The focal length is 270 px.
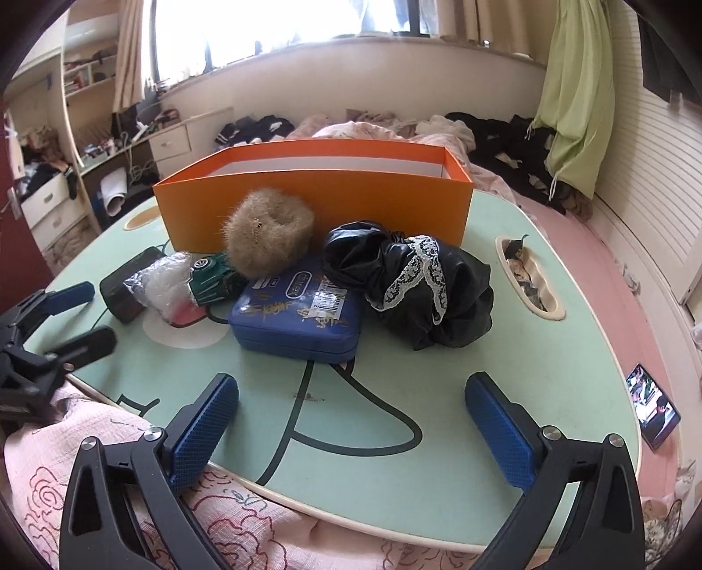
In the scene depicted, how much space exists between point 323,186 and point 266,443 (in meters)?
0.141

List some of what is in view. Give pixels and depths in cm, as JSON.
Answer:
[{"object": "furry brown puff", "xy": [268, 228], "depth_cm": 13.9}, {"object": "green table", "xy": [505, 351], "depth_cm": 13.3}, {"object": "blue case", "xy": [299, 316], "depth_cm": 12.5}, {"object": "open orange box", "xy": [316, 193], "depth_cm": 15.8}]

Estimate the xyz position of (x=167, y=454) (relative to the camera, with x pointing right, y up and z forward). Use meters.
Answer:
(-0.051, -0.043, 0.053)

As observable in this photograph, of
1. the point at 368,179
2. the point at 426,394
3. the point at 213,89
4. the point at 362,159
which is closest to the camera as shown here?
the point at 426,394

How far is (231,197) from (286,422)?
5.83 inches

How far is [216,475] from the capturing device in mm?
76

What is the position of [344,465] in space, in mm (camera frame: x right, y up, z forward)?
(-3, -65, 91)

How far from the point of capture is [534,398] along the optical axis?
109mm

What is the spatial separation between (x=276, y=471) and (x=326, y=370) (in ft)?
0.177

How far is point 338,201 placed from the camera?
0.159m

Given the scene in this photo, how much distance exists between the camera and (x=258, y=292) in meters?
0.137

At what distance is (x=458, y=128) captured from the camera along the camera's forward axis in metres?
0.847

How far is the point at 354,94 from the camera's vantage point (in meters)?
1.077

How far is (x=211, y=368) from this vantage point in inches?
4.89

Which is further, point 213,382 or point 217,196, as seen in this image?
point 217,196

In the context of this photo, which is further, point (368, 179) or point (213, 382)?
point (368, 179)

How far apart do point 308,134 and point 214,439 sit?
1272 millimetres

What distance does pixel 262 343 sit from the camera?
127 millimetres
